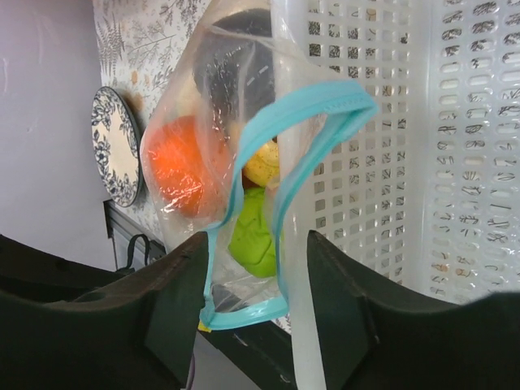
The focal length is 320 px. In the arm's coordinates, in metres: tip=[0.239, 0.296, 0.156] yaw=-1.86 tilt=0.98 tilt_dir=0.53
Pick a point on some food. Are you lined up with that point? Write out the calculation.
Food: at (252, 247)
Going straight down, the gripper lands at: (328, 214)
Offset right in the picture: about -0.053 m
Offset up in the picture: about -0.035 m
Picture right, in the arm's axes = (cos(yaw), sin(yaw)) = (cos(-1.86), sin(-1.86)) = (-0.285, -0.958)
Picture up, in the arm's axes = (-sin(yaw), cos(yaw)) = (0.958, -0.285)
Move = offset right * picture right + offset up * picture up = -0.053 * (-0.285, -0.958) + (-0.035) * (0.958, -0.285) = (-0.018, 0.061) m
Target = tip + move = (0.239, 0.296) + (-0.018, 0.061) = (0.221, 0.357) m
Distance to move = sqrt((-0.018)^2 + 0.061^2) = 0.064 m
Lined up (within 0.02 m)? 0.064 >= 0.02, so no
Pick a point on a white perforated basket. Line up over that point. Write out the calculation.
White perforated basket: at (416, 198)
Going straight down, the gripper lands at: (328, 214)
Offset right in the picture: about 0.019 m
Offset up in the picture: about -0.001 m
Picture right, in the arm's axes = (cos(yaw), sin(yaw)) = (cos(-1.86), sin(-1.86)) = (-0.285, -0.958)
Picture up, in the arm's axes = (-sin(yaw), cos(yaw)) = (0.958, -0.285)
Move = offset right * picture right + offset up * picture up = 0.019 * (-0.285, -0.958) + (-0.001) * (0.958, -0.285) = (-0.006, -0.018) m
Target = tip + move = (0.239, 0.296) + (-0.006, -0.018) = (0.233, 0.278) m
Distance to move = sqrt((-0.006)^2 + (-0.018)^2) = 0.019 m
Already lined up (within 0.02 m)? 0.019 < 0.02, so yes
